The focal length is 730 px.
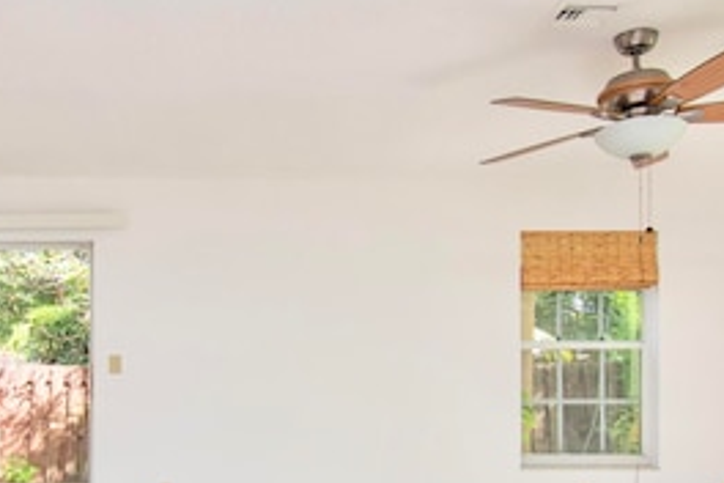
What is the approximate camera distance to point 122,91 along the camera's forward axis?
127 inches

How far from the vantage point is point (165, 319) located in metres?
4.60

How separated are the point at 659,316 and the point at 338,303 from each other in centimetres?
208

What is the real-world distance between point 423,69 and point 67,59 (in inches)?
55.5

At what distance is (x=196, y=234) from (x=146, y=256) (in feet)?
1.16

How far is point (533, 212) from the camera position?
5.00 meters

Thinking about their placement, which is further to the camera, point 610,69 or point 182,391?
point 182,391

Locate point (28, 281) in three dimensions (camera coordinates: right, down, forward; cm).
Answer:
(-223, 27, 464)

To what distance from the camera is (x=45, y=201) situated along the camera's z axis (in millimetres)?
4577

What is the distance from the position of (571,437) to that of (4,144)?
3.95 meters

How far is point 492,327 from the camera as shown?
485cm

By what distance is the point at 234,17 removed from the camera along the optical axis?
2.60 meters

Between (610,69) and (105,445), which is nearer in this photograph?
(610,69)

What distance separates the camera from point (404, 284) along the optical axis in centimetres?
484

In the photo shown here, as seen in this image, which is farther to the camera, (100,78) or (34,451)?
(34,451)

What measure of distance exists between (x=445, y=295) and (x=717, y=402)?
1.88 metres

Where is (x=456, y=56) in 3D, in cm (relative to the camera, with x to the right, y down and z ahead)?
(33, -68, 302)

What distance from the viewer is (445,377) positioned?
4.76 m

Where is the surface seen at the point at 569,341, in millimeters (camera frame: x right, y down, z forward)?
(1335, 700, 5019)

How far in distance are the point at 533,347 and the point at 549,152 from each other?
4.28 ft

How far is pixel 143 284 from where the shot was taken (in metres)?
4.62
